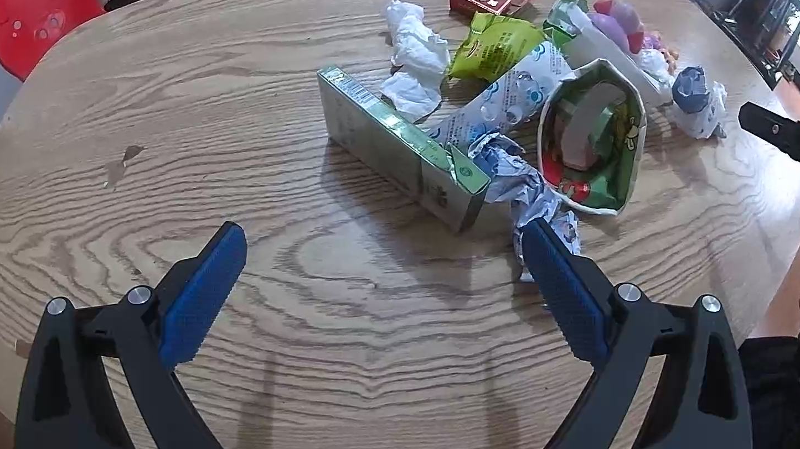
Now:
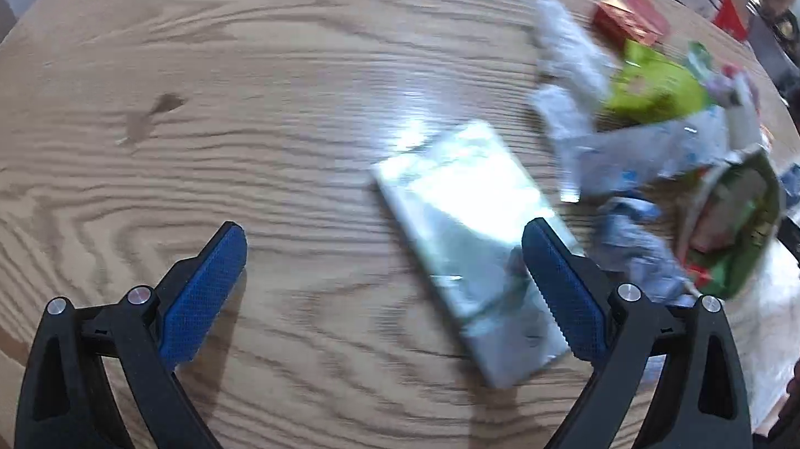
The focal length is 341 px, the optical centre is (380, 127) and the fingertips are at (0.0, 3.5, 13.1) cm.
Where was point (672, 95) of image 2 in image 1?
[505, 47]
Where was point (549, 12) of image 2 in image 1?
[396, 15]
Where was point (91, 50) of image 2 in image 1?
[68, 128]
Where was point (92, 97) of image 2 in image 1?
[77, 161]
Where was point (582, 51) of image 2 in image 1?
[413, 40]
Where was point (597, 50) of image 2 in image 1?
[433, 33]
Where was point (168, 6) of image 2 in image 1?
[122, 83]
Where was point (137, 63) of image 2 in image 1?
[106, 130]
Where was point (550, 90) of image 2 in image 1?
[394, 77]
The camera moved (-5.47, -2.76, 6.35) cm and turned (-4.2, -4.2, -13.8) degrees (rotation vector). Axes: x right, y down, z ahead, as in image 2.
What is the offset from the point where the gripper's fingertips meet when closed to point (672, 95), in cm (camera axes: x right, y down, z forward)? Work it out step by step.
Same point in image 1: (505, 47)
Lens distortion: too large to triangulate
Depth ≈ 14.1 cm
Right of the camera ≈ 16.8 cm
Down from the camera ≈ -1.9 cm
Offset = (right, down, depth) - fingertips = (16.8, -1.9, 14.1) - (0.0, 3.5, 13.1) = (16.8, -5.4, 1.0) cm
Is that point where the fingertips would close? no
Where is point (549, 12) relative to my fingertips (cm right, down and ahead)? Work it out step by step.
Same point in image 1: (396, 15)
Lens distortion: too large to triangulate
Depth ≈ 19.6 cm
Right of the camera ≈ 11.1 cm
Down from the camera ≈ -7.6 cm
Offset = (right, down, depth) - fingertips = (11.1, -7.6, 19.6) - (0.0, 3.5, 13.1) = (11.1, -11.1, 6.5) cm
Is that point where the fingertips would close? no
